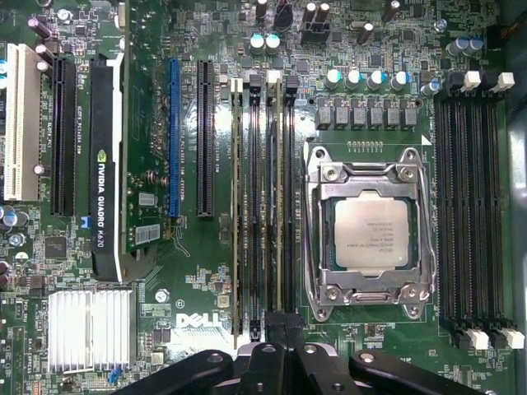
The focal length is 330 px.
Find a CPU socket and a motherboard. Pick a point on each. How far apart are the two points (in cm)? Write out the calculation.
CPU socket: pixel (368, 251), depth ≈ 18.8 cm
Motherboard: pixel (218, 164), depth ≈ 19.3 cm
Gap across the image ≈ 10.1 cm
Depth gap = 19.3 - 18.8 = 0.5 cm
Straight-line distance = sqrt(gap across the image^2 + depth gap^2) = sqrt(10.1^2 + 0.5^2) = 10.1 cm
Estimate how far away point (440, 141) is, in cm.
19.9
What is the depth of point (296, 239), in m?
0.192
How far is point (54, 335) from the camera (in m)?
0.174
